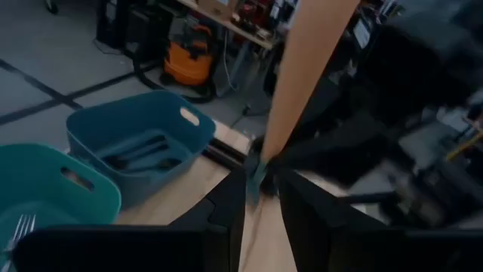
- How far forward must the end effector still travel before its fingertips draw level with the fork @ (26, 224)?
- About 203 mm
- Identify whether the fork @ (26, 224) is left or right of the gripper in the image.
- Left
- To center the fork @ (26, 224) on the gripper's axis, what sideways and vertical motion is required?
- Left: 340 mm, then down: 192 mm
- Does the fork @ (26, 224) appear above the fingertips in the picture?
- No
